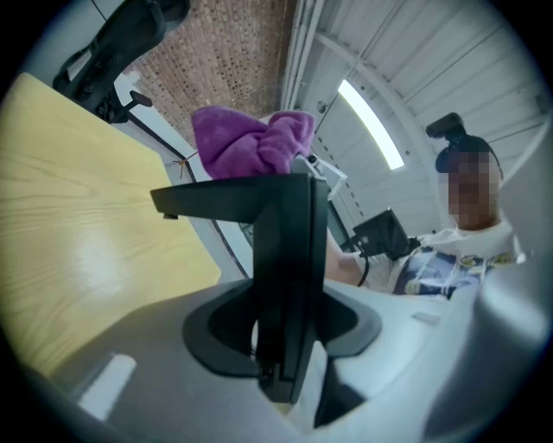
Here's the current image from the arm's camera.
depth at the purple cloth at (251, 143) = 108 millimeters
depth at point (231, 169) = 113 millimeters
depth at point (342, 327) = 66 millimeters
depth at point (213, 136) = 99 millimeters
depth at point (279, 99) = 2047 millimeters
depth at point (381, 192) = 1690 millimeters
